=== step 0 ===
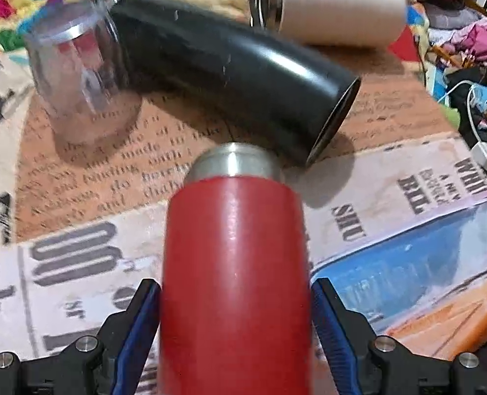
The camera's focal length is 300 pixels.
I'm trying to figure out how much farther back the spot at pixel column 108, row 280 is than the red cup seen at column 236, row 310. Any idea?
Approximately 0.06 m

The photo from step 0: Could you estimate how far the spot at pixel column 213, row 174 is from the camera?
Approximately 0.11 m

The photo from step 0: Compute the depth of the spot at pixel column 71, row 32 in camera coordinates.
Approximately 0.13 m

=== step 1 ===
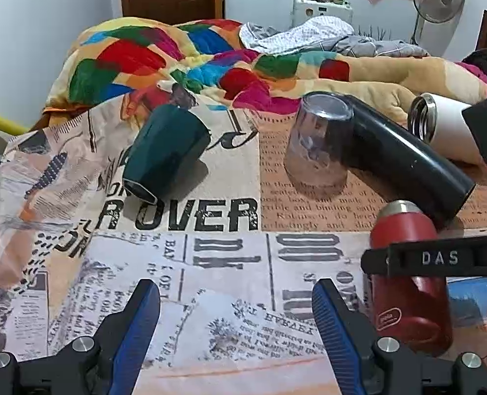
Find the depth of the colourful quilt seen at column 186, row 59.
Approximately 0.85 m

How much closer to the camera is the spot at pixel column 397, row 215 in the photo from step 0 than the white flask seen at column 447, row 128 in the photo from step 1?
0.14 m

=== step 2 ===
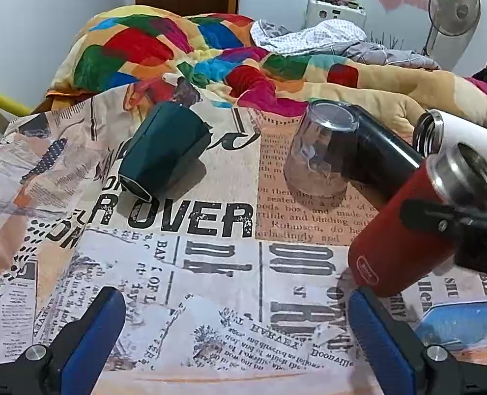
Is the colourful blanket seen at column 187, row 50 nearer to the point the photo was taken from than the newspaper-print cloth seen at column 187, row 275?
No

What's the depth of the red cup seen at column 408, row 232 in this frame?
Approximately 0.16 m

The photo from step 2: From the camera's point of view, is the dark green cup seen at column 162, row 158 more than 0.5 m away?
No

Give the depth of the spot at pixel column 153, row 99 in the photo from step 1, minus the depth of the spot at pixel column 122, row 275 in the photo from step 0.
0.39 m

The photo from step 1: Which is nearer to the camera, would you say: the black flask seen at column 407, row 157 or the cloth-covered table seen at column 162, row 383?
The cloth-covered table

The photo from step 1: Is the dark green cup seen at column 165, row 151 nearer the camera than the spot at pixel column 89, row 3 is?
Yes

